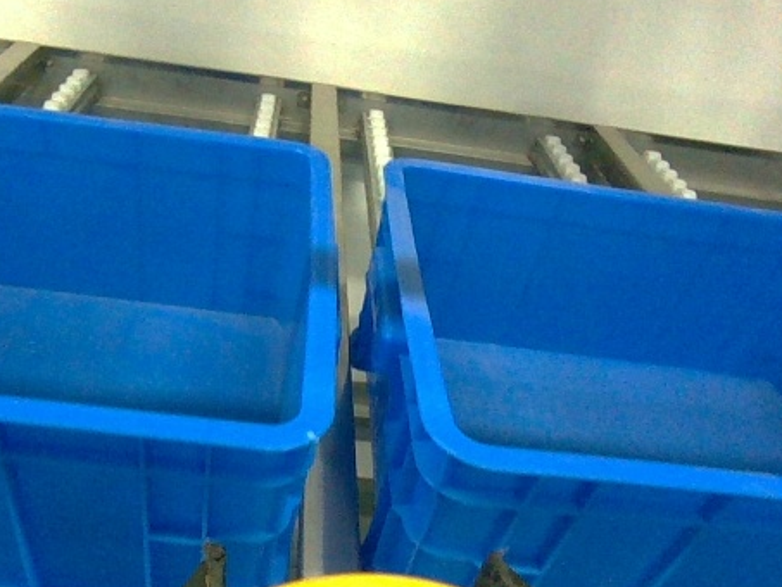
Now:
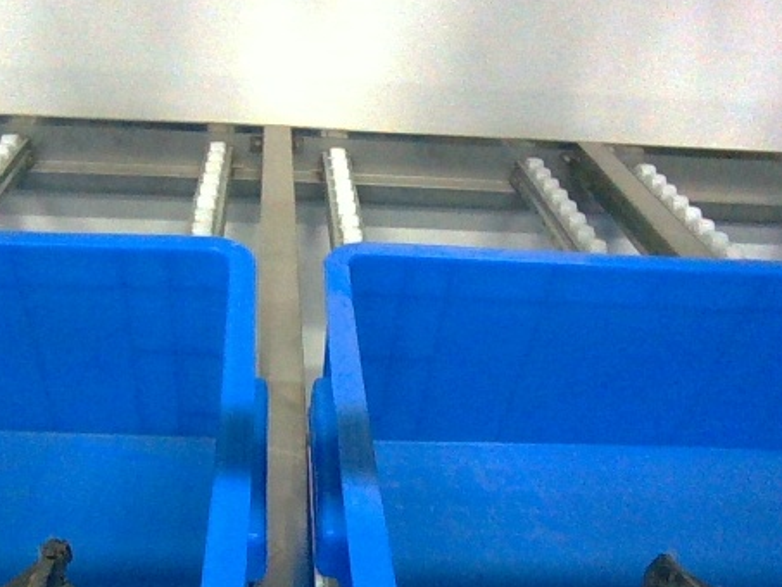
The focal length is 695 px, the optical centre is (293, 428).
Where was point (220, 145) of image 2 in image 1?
[270, 97]
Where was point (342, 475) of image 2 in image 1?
[402, 297]
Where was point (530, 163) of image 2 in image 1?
[549, 140]
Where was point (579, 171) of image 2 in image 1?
[592, 151]
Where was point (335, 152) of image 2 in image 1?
[374, 113]
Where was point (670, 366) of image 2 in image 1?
[649, 289]
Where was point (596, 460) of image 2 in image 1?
[583, 366]
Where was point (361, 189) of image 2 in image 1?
[395, 149]
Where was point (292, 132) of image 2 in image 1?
[337, 91]
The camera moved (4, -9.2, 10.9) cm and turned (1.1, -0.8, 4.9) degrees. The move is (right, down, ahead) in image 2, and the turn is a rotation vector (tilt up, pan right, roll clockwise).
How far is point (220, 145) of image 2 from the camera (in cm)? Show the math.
In image 1: (270, 97)
Lens distortion: small
With the camera's turn undone = (270, 97) rotated by (-1.1, 0.8, -4.9) degrees = (253, 116)
Disparity in x = 253 - 220 = 33 px
Pixels from centre = 253 - 293 = -40 px
Depth = (focal length · move right - pixels from centre · move ahead) / disparity = (695 · 4 - (-40) · 10.9) / 33 = (2780 - (-436)) / 33 = 3216 / 33 = 97.5 cm
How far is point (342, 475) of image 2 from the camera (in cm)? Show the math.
In image 1: (402, 297)
Lens distortion: small
With the camera's turn undone = (402, 297) rotated by (-1.1, 0.8, -4.9) degrees = (401, 301)
Disparity in y = 301 - 475 = -174 px
Pixels from centre = 301 - 428 = -127 px
Depth = (focal length · move down - pixels from centre · move ahead) / disparity = (695 · (-9.2) - (-127) · 10.9) / (-174) = (-6394 - (-1384.3)) / (-174) = -5009.7 / (-174) = 28.8 cm
